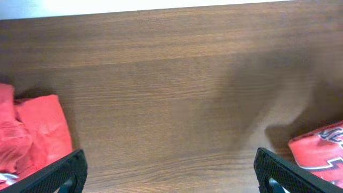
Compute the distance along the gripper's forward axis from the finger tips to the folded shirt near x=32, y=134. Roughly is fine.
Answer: I'd say 20cm.
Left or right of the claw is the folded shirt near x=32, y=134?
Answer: left
